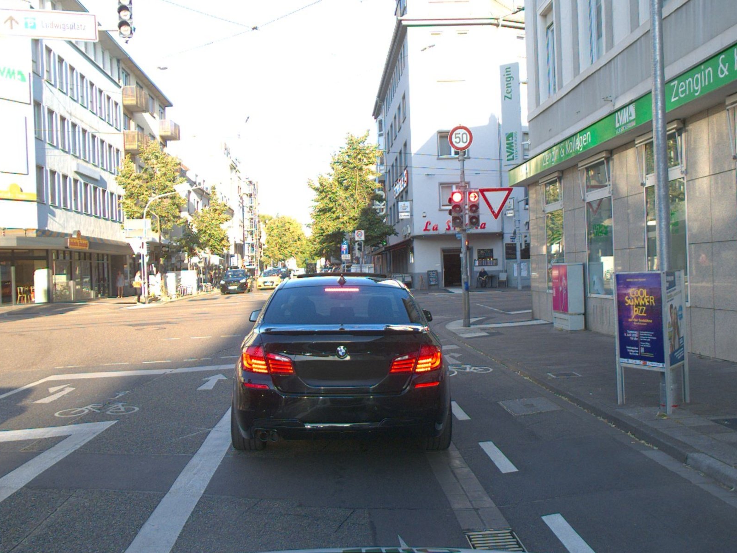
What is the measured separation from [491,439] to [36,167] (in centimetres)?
3482

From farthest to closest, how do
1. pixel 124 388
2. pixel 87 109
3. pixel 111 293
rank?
1. pixel 111 293
2. pixel 87 109
3. pixel 124 388

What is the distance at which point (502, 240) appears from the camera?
1858 inches

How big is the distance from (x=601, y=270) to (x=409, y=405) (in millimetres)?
10502

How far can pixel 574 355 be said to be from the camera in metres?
11.4

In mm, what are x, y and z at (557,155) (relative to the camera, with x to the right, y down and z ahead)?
(3874, -2376, 15299)

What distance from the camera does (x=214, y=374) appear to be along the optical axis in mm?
11125

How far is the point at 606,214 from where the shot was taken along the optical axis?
1507 cm

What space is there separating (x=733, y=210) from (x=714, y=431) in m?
4.53

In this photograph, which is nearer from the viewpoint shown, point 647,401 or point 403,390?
point 403,390

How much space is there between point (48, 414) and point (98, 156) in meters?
41.8

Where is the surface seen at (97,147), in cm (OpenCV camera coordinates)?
(-1705, -775, 4665)

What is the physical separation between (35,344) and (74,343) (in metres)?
0.91

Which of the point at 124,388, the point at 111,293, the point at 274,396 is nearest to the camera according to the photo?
the point at 274,396

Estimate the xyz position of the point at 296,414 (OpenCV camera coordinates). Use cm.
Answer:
(-53, 97, 547)

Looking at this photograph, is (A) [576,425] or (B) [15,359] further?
(B) [15,359]

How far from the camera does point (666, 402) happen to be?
7.23 meters

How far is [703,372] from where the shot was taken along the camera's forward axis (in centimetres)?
909

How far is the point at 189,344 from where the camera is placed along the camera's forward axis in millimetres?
15630

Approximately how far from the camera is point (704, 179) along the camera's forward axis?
10385mm

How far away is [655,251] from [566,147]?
354 centimetres

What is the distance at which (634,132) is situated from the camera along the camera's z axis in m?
11.7

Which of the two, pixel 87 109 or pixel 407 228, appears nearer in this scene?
pixel 87 109
